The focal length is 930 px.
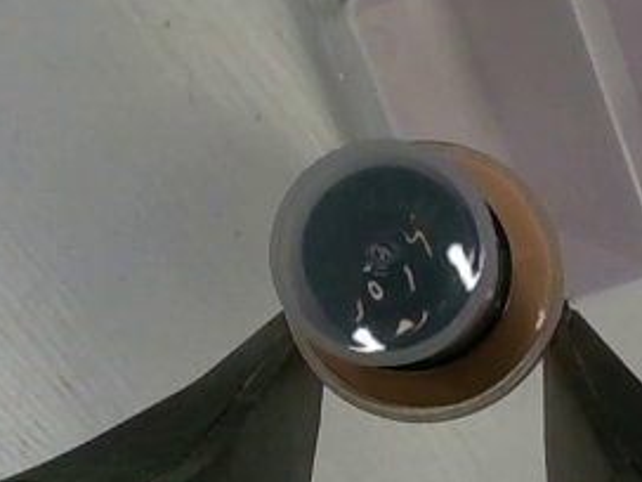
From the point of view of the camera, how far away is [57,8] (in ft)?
0.94

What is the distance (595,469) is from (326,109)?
0.23 metres

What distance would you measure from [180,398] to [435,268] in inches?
1.23

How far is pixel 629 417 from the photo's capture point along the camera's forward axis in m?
0.09

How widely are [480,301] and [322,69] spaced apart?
0.671 feet

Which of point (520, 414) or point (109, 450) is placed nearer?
point (109, 450)

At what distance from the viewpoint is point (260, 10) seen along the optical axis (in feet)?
0.96

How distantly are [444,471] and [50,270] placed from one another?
0.468 ft

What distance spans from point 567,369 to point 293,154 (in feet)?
0.65

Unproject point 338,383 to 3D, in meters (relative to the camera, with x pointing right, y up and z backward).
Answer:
(0.003, -0.018, -0.121)

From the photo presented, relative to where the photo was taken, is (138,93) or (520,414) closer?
(138,93)

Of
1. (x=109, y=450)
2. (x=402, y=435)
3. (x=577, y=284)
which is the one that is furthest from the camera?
(x=402, y=435)

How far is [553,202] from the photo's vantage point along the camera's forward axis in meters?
0.27

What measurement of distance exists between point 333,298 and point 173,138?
201 millimetres

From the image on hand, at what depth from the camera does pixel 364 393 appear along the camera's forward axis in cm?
12.0

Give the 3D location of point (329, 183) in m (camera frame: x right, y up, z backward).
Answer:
(0.001, 0.006, -0.103)

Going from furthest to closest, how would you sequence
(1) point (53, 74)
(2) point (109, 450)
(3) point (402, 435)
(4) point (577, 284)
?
1. (3) point (402, 435)
2. (1) point (53, 74)
3. (4) point (577, 284)
4. (2) point (109, 450)

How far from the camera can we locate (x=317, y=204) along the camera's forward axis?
0.10m

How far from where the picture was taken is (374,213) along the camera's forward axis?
0.10m

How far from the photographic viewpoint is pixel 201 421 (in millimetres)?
96

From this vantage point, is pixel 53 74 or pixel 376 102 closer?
pixel 376 102

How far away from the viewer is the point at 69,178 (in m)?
0.29

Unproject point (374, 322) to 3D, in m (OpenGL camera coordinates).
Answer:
(0.006, -0.009, -0.102)
